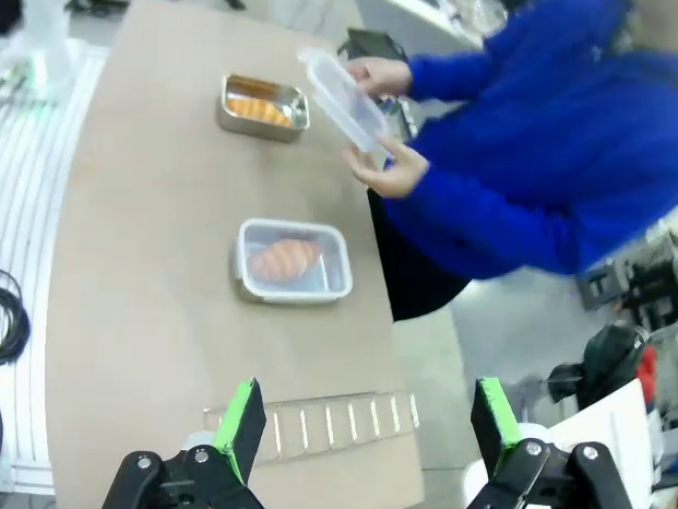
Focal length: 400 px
Input: Looking at this photo, is the open tin @ (264, 105) or the spot at (577, 347) farther from where the picture was taken? It may not be in the frame, in which case answer "can't see it".
Output: The spot at (577, 347).
Input: What's the length of the vector from the spot at (512, 244) to the spot at (369, 78)?
Output: 36.9 centimeters.
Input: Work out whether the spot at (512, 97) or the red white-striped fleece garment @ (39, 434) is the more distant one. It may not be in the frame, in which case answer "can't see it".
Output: can't see it
Input: Which of the spot at (534, 253) and the spot at (70, 148) is the camera farther from?
Output: The spot at (70, 148).
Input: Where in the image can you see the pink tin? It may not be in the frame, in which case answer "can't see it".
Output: can't see it
